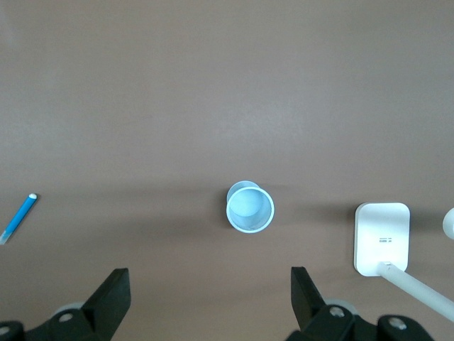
Where does the blue cup at pixel (250, 207) sit, left or right, with respect to the gripper? right
How much farther forward along the gripper's axis is the blue cup at pixel (250, 207) than the fingertips? approx. 427 mm
